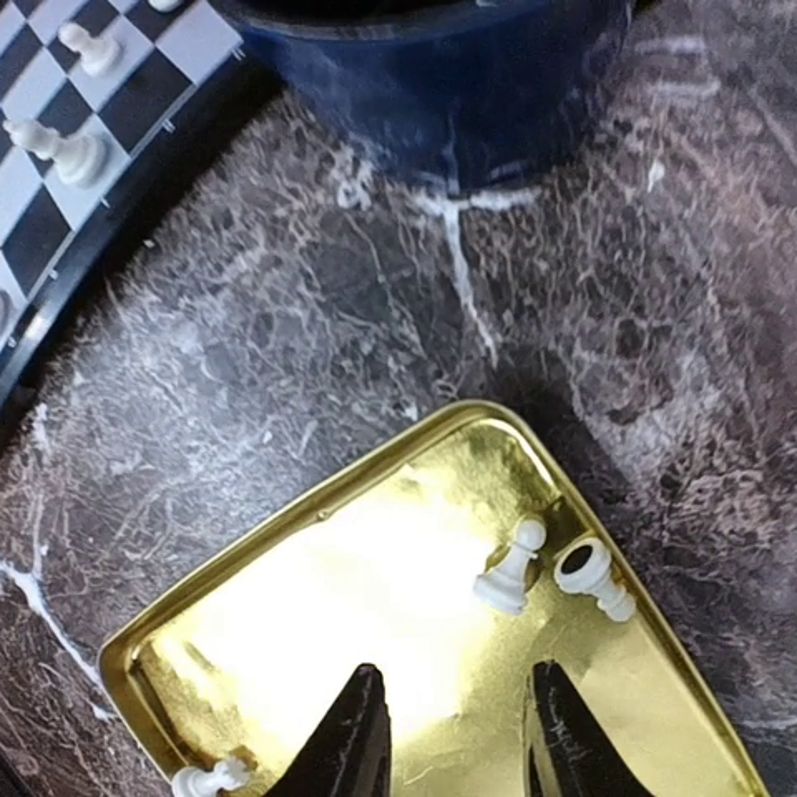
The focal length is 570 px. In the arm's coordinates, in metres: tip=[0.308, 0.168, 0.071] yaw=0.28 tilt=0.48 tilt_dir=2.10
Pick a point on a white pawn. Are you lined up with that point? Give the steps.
White pawn: at (512, 568)
Where the gripper would land: (480, 608)
Error right in the image ≈ 0.008 m
Error up in the image ≈ 0.010 m
Image right, in the arm's axes = (cos(yaw), sin(yaw)) = (cos(0.28), sin(0.28)) = (0.961, 0.276)
Image up, in the arm's axes = (-sin(yaw), cos(yaw)) = (-0.276, 0.961)
Move = error right × image right + error up × image up = 0.008 × (0.961, 0.276) + 0.010 × (-0.276, 0.961) = (0.005, 0.012) m
New position = tip + move = (0.308, 0.168) + (0.005, 0.012) = (0.313, 0.180) m
Distance to move = √(0.005² + 0.012²) = 0.013 m
Lined up (within 0.02 m)? 0.013 < 0.02, so yes
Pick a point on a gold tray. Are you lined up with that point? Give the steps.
Gold tray: at (337, 613)
Where the gripper would land: (480, 608)
Error right in the image ≈ -0.043 m
Error up in the image ≈ -0.008 m
Image right, in the arm's axes = (cos(yaw), sin(yaw)) = (cos(0.28), sin(0.28)) = (0.961, 0.276)
Image up, in the arm's axes = (-sin(yaw), cos(yaw)) = (-0.276, 0.961)
Move = error right × image right + error up × image up = -0.043 × (0.961, 0.276) + (-0.008) × (-0.276, 0.961) = (-0.039, -0.020) m
New position = tip + move = (0.308, 0.168) + (-0.039, -0.020) = (0.269, 0.148) m
Distance to move = √((-0.039)² + (-0.020)²) = 0.044 m
Lined up (within 0.02 m)? 0.044 ≥ 0.02, so no
